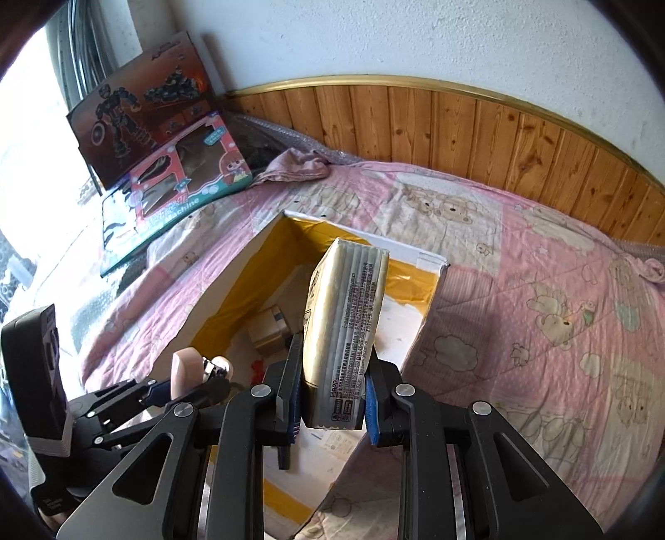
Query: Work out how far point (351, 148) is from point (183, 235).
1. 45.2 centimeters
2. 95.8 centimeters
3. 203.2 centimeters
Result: 1
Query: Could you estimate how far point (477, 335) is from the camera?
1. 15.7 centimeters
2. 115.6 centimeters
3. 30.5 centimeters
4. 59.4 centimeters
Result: 3
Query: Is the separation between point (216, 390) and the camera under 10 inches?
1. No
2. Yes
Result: 2
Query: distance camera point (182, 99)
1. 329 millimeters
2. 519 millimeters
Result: 2
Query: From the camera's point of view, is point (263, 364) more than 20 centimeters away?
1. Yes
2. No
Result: 1
